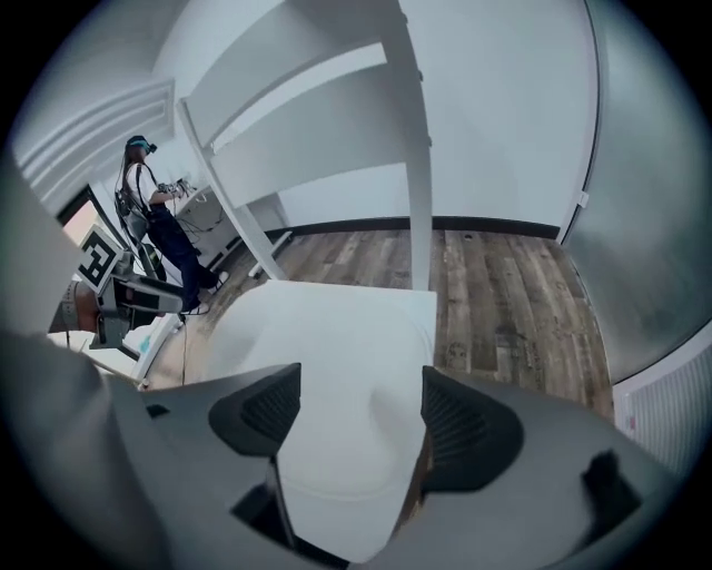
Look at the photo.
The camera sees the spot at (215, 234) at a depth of 1721 millimetres.
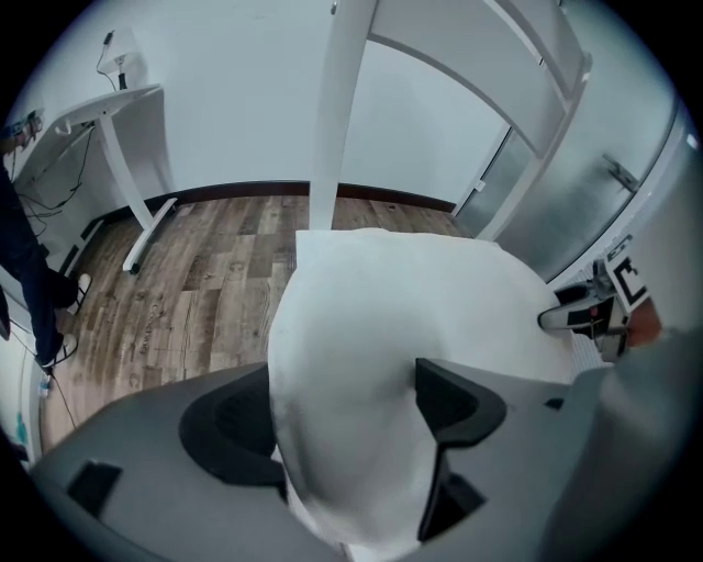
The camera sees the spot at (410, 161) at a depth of 961 millimetres.
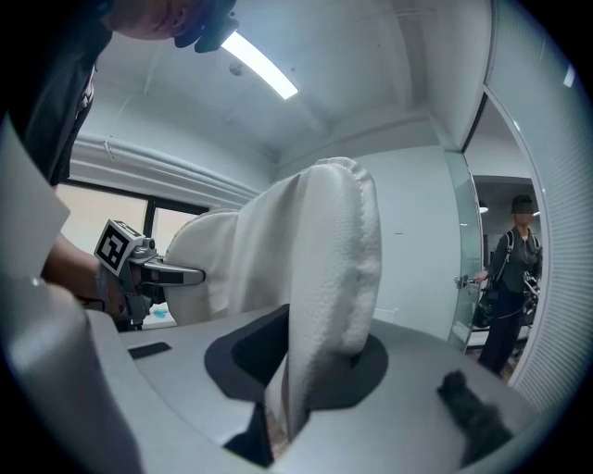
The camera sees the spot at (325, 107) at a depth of 1904 millimetres.
